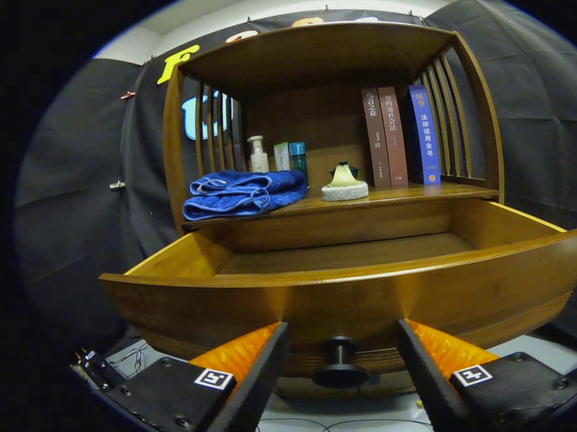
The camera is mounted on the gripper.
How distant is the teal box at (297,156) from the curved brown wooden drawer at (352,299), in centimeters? It comes to 47 centimeters.
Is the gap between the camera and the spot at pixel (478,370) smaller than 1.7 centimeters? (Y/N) N
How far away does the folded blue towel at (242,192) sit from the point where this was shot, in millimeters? Maybe 334 millimeters.
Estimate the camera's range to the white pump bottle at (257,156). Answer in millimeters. Roughly 555 millimeters from the viewpoint.
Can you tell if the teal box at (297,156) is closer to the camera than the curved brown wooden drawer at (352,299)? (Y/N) N
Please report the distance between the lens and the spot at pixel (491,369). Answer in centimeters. I'd say 4 centimeters.
